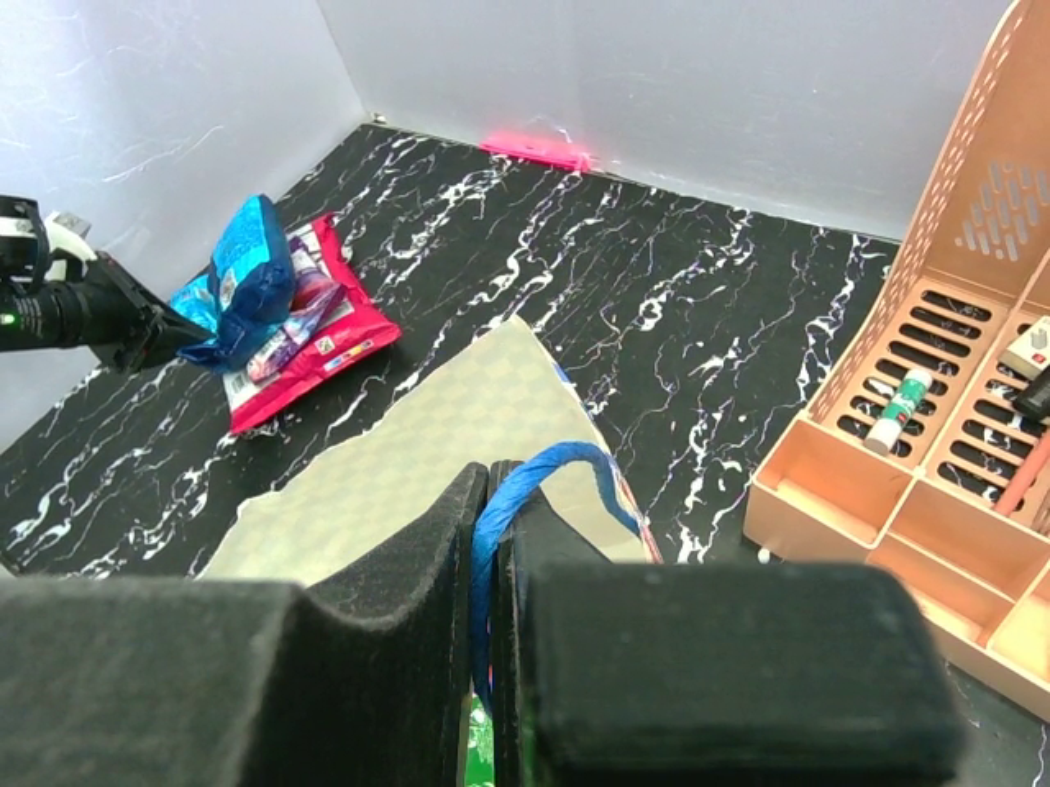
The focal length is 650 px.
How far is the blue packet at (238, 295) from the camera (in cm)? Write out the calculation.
True size ≈ 15.5 cm
Opposite edges: (190, 360), (285, 234)
Size in the image = √((285 − 190)² + (360 − 234)²) = 158 px
Distance = focal length × true size / size in the image = 650 × 15.5 / 158 = 63.8 cm
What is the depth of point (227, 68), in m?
0.793
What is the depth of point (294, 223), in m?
0.850
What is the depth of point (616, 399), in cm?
59.2
